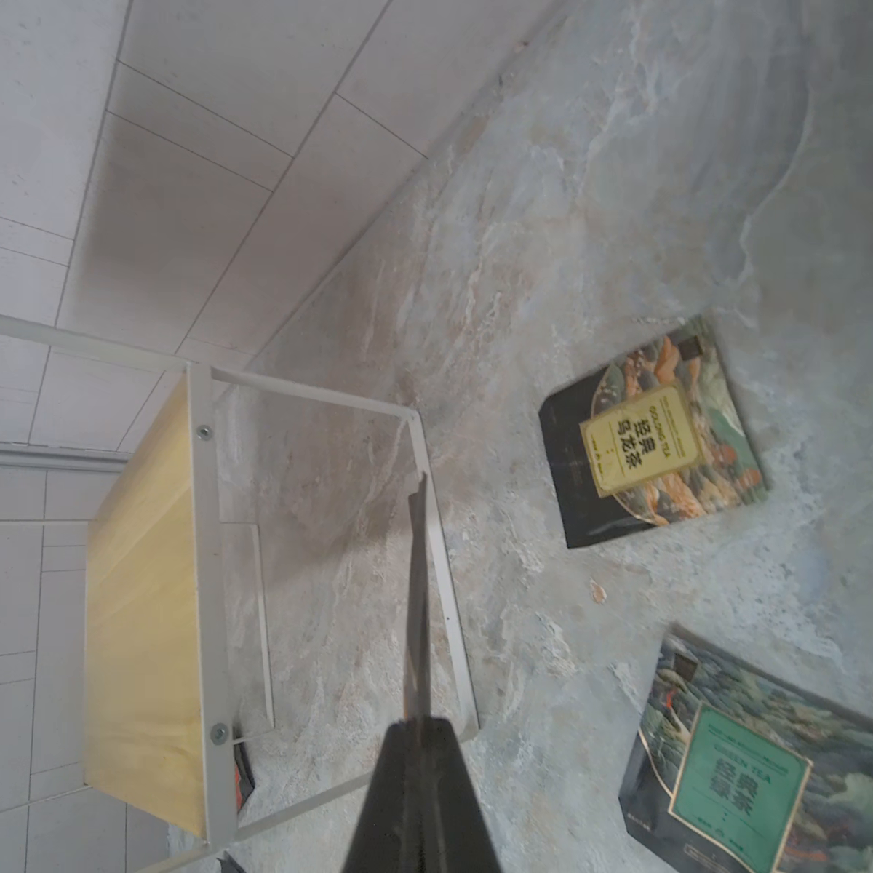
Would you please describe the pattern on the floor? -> The floor has a mottled grey, stone-like pattern with pale, uneven streaks.
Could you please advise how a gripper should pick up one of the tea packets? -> Grip it gently by an edge so that the packet isn't crushed or torn.
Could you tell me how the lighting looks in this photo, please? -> Soft, dull and rather dim
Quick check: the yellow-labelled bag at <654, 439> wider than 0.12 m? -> No
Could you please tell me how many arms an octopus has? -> An octopus has eight arms.
